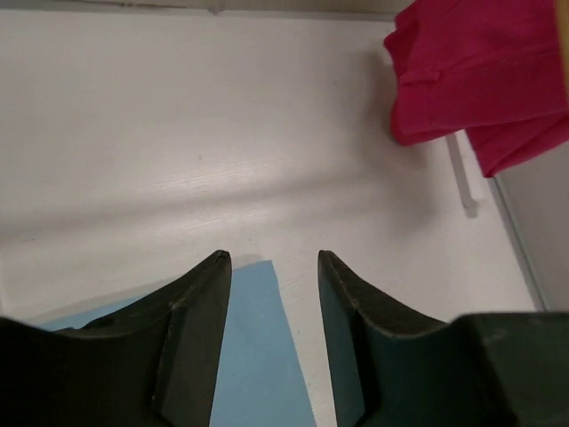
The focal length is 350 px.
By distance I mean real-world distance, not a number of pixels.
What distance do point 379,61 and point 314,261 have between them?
0.378m

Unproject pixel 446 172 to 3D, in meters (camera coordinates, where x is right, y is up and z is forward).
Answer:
(0.279, 0.081, 0.604)

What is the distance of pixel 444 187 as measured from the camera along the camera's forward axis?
594mm

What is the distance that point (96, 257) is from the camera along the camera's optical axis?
37.5cm

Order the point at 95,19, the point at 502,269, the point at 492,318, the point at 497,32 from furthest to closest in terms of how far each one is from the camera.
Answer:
1. the point at 502,269
2. the point at 95,19
3. the point at 497,32
4. the point at 492,318

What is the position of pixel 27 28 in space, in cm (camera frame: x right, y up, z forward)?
(-30.3, 22.2, 40.2)

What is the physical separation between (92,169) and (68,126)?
5.7 cm

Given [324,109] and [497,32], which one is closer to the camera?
[497,32]

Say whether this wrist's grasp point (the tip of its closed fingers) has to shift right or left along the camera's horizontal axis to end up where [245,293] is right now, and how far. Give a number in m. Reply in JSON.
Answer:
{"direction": "left", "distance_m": 0.044}

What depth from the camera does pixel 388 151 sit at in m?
0.564

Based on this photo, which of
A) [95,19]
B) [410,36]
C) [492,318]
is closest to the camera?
[492,318]

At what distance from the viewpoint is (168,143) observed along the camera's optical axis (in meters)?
0.433

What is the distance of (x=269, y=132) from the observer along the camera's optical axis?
1.610 ft

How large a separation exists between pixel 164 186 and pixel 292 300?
213mm

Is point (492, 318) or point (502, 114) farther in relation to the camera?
point (502, 114)

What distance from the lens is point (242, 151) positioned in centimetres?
46.8

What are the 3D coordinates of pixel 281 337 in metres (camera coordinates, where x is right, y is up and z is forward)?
(-0.007, -0.146, 0.426)

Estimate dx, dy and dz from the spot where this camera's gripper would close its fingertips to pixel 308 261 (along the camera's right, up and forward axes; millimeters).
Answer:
(34, -42, 318)

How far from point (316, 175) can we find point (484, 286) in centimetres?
34.6

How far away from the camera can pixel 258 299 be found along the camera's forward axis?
423 mm

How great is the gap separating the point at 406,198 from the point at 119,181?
41.6 centimetres

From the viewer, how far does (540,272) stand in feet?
2.146

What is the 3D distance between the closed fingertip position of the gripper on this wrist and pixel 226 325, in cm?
28.4

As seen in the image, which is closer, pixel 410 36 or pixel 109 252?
pixel 109 252

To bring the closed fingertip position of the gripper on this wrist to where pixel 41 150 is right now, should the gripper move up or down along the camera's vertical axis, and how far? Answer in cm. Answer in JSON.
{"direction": "up", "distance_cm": 9.1}

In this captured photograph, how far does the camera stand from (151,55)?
1.481 ft

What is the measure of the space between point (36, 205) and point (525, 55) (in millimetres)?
530
